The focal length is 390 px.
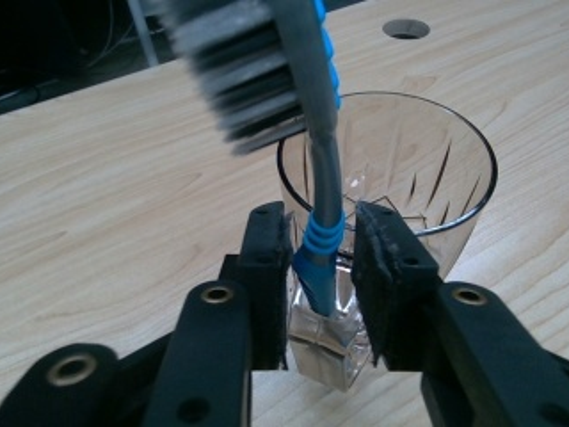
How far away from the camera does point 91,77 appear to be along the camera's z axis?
1642mm

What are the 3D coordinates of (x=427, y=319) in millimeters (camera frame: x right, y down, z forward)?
(28, 20, 74)

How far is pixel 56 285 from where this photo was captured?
0.748 feet

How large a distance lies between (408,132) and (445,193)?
32mm

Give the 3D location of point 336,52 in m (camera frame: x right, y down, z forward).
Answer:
(0.053, -0.163, 0.390)

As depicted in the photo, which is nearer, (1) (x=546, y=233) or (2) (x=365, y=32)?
(1) (x=546, y=233)

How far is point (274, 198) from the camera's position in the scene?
265 mm

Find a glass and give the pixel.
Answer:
(390,201)

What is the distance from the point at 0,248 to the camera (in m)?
0.25

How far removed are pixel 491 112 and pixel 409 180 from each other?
181 mm

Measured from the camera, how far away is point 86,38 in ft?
5.26

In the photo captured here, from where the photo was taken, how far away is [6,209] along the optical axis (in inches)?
10.66

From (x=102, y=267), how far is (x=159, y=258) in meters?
0.04

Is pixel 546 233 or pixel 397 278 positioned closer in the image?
pixel 397 278

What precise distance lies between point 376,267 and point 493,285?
0.16 m

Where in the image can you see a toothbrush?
(315, 134)

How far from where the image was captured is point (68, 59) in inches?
53.91

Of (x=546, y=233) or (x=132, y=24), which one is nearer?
(x=546, y=233)

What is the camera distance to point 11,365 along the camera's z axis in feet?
0.65
